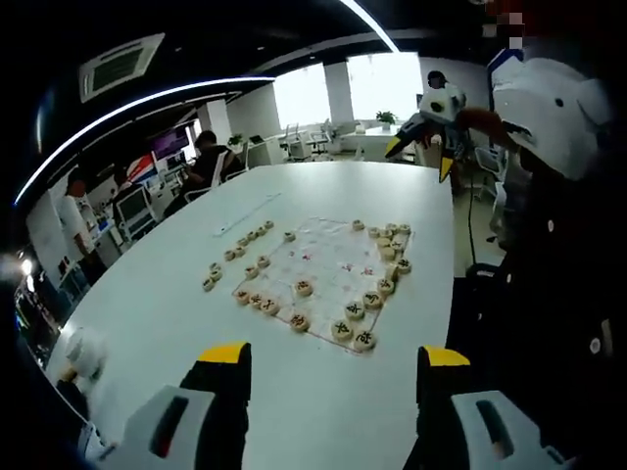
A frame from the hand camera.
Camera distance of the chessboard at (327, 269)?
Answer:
36.5 cm or so.
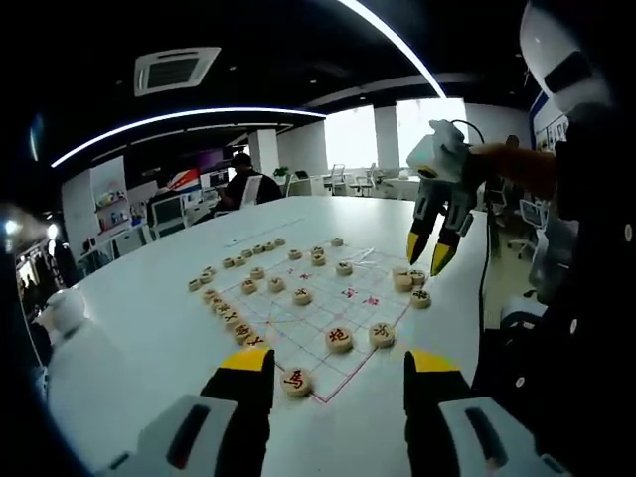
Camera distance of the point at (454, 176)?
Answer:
20.8 cm or so.
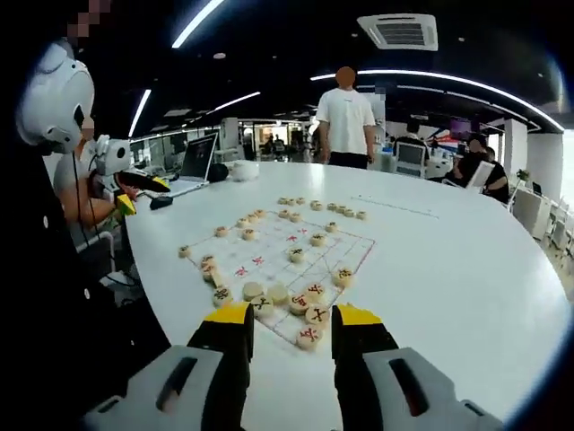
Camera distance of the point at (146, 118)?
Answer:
414.8 cm or so.
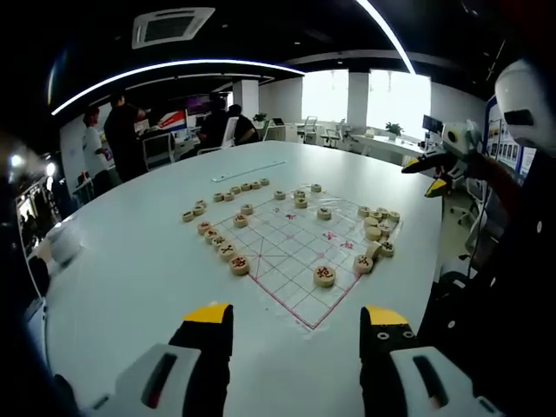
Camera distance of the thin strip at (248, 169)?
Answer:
60.3 cm or so.
